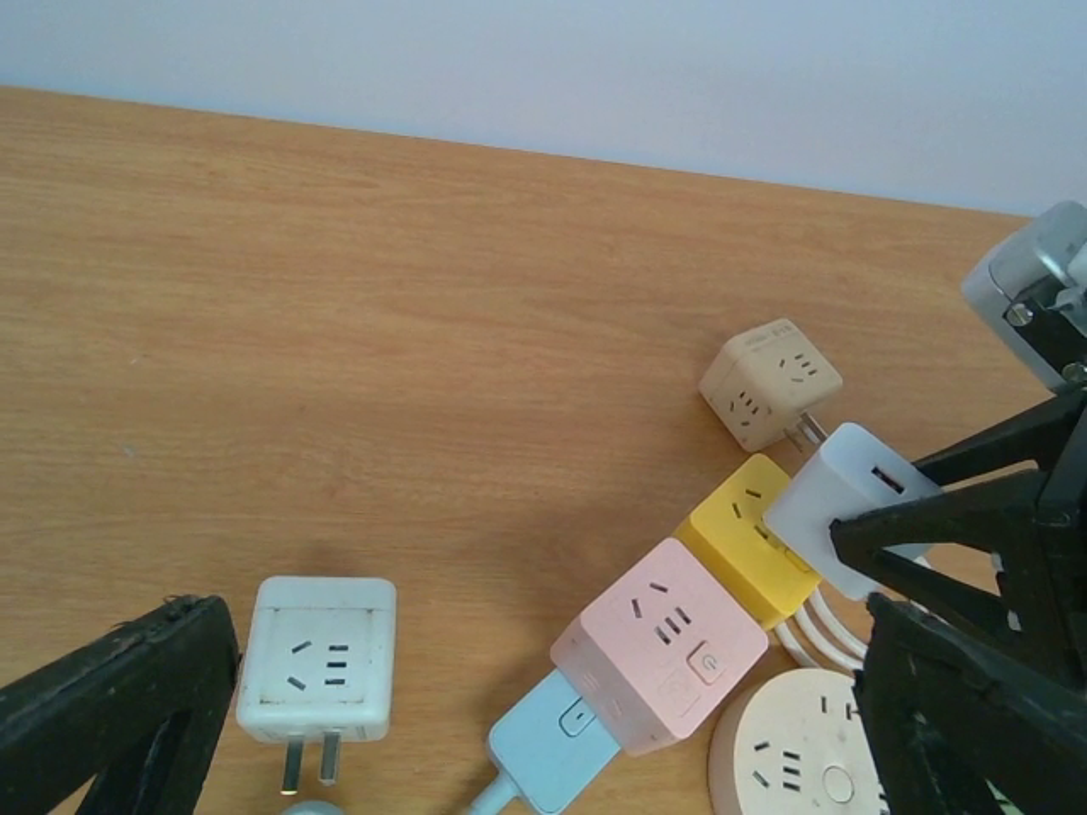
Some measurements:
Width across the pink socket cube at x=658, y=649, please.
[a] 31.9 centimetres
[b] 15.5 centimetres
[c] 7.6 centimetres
c
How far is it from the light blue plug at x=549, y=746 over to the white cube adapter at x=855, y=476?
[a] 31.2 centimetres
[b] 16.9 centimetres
b
